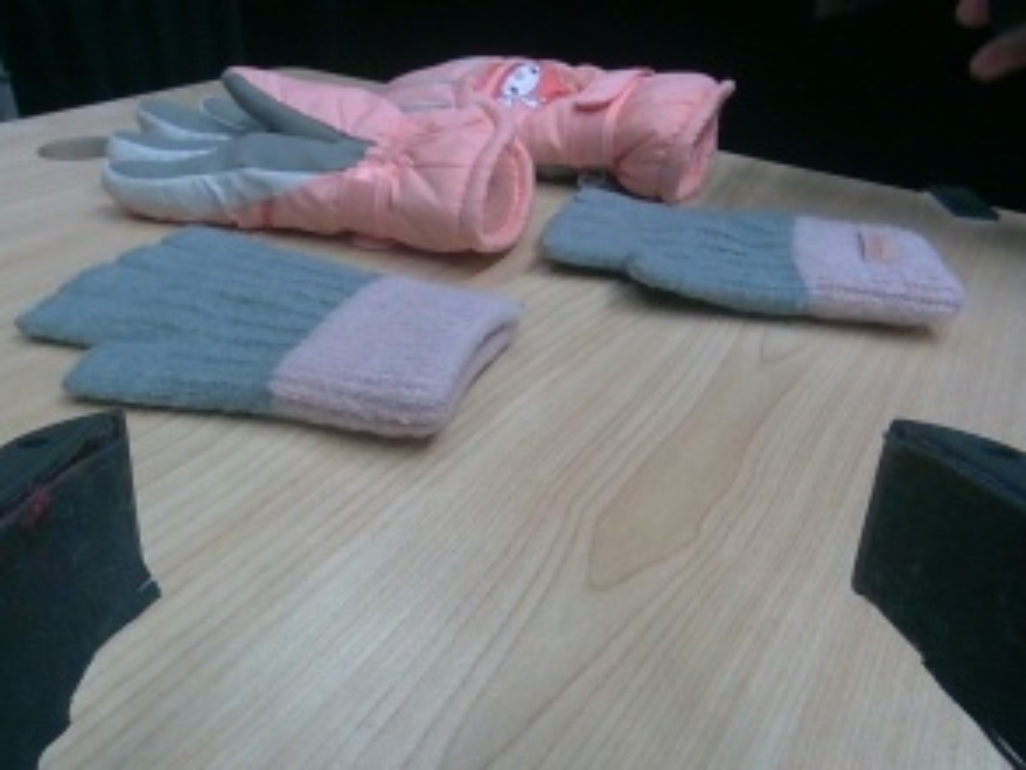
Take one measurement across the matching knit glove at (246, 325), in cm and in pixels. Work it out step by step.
Actual size ~ 15.5 cm
Endpoints: (46, 301), (494, 356)
Apparent size = sqrt((494 - 46)**2 + (356 - 301)**2) = 451 px
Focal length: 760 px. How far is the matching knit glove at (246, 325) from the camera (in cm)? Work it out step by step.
Depth = focal length * actual size / apparent size = 760 * 15.5 / 451 = 26.1 cm
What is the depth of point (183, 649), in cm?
15.7
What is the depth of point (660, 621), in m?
0.166
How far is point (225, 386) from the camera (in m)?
0.220
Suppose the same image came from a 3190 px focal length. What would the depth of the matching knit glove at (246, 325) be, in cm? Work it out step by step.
Depth = focal length * actual size / apparent size = 3190 * 15.5 / 451 = 109.6 cm
